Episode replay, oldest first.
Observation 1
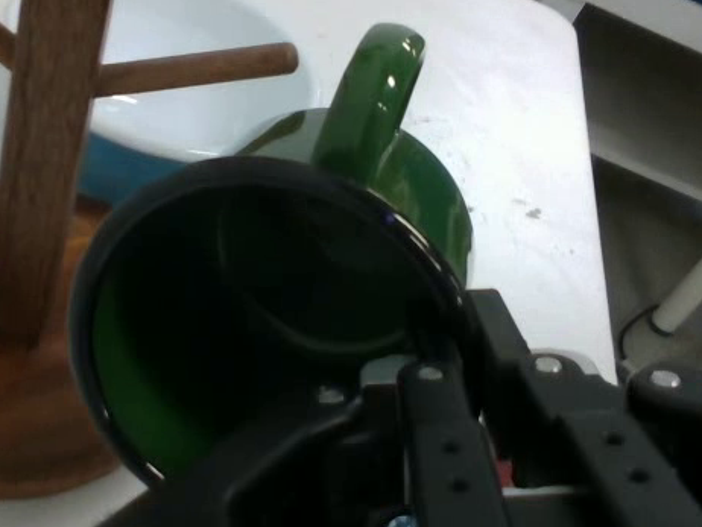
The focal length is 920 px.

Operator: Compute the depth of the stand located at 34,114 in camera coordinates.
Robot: ~0.27 meters
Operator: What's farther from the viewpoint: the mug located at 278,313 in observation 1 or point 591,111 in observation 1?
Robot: point 591,111 in observation 1
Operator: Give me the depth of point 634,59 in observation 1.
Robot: ~1.51 meters
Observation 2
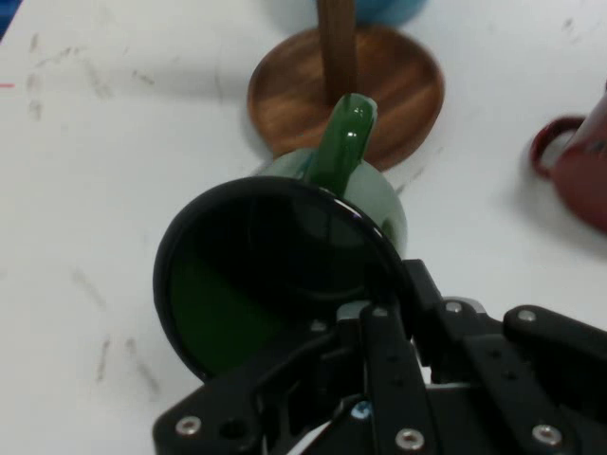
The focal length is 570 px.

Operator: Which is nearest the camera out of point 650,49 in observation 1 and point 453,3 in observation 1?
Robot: point 453,3 in observation 1
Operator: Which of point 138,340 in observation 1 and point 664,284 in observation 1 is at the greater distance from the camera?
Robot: point 664,284 in observation 1
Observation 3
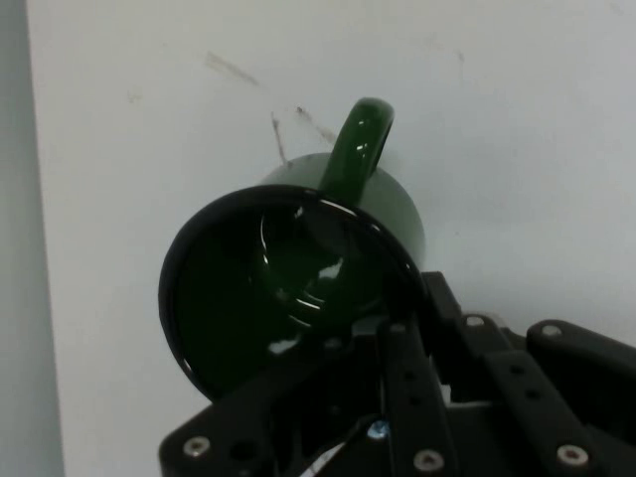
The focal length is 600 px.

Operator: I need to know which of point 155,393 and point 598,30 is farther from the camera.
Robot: point 155,393
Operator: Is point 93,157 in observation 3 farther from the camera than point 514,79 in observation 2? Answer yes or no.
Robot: no
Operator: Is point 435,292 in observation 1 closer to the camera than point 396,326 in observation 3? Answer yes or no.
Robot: no
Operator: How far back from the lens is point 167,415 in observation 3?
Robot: ~0.33 meters
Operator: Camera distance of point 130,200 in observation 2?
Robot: ~0.40 meters
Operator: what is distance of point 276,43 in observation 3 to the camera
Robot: ~0.29 meters
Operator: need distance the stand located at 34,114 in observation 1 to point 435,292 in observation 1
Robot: ~0.15 meters
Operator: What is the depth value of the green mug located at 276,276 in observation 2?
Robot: ~0.25 meters
